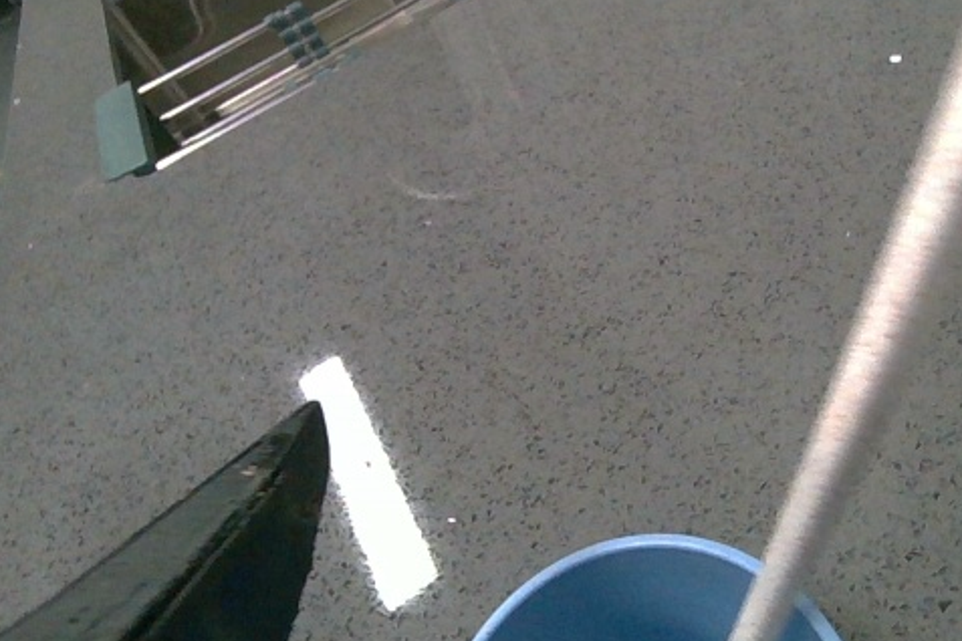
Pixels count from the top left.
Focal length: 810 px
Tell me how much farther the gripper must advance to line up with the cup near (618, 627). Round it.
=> around 4 cm
